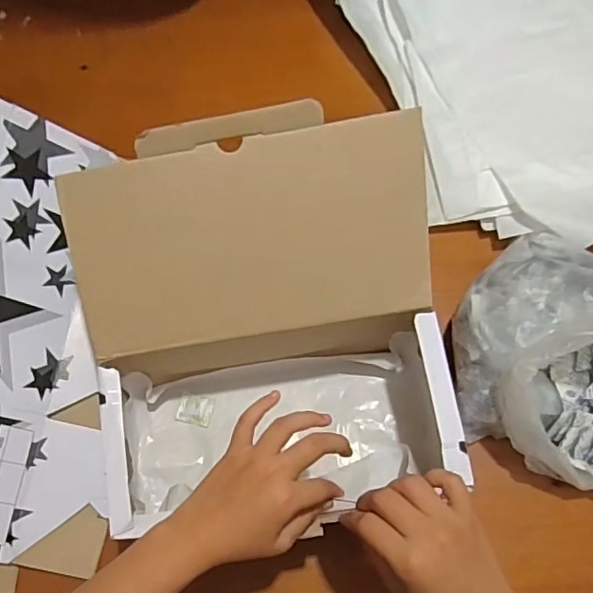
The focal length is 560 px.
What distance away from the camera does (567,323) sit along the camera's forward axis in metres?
0.481

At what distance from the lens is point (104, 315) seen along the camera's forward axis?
0.456 m

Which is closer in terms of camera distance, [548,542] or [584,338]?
[584,338]

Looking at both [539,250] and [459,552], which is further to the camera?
[539,250]

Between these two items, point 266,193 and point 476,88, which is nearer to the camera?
point 266,193

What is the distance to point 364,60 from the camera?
0.672 meters

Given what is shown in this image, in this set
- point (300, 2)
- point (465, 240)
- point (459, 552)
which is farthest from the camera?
point (300, 2)

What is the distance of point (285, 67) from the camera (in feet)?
2.294

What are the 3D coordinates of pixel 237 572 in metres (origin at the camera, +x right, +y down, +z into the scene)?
(-0.057, 0.261, 0.479)

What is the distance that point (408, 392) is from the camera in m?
0.535

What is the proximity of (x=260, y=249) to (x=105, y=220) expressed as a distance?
123 millimetres

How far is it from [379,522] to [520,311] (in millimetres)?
229

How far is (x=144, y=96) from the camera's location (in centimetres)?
70.5

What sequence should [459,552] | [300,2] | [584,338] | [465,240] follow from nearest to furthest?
[459,552] → [584,338] → [465,240] → [300,2]

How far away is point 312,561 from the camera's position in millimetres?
478

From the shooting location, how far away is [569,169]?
1.938ft

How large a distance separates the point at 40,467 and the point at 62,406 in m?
0.062

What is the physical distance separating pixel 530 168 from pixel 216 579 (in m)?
0.492

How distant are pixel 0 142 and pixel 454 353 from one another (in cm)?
46.7

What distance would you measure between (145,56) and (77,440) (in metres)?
0.460

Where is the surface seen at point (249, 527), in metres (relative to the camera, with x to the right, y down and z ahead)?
(-0.034, 0.160, 0.357)

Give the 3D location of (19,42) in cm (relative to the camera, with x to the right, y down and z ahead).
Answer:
(-33.7, -29.1, 71.4)

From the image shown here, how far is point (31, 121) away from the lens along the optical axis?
55.8 cm
